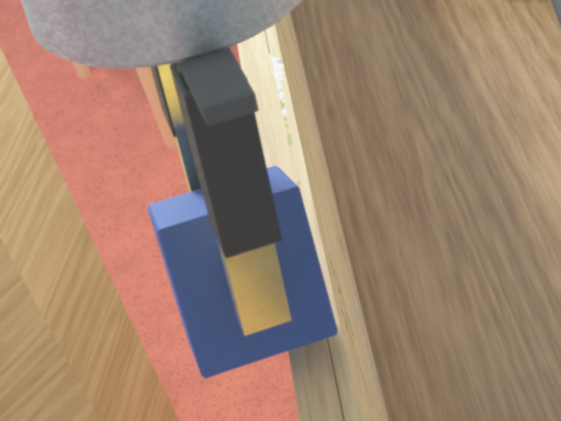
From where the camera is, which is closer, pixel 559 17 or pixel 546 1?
pixel 559 17

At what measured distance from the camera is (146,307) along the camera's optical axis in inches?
74.78

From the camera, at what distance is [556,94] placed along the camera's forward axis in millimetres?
867

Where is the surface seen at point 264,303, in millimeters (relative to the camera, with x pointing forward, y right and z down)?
(372, -5, 29)

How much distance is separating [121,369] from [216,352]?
3.682ft

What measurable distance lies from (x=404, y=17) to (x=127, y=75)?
151.4 cm

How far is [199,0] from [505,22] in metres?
0.688

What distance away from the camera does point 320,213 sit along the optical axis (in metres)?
0.520

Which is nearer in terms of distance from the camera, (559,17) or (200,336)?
(200,336)

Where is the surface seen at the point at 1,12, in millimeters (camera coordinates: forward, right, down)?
(2807, -658, -466)

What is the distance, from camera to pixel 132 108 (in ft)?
7.711

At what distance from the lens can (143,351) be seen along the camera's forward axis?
1559mm

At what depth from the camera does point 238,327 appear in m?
0.393

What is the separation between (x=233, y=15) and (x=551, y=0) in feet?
1.952

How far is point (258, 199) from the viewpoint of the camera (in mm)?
336

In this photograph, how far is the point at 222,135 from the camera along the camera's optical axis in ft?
1.055

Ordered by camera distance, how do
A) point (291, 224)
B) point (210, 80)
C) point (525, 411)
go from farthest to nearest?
point (525, 411), point (291, 224), point (210, 80)
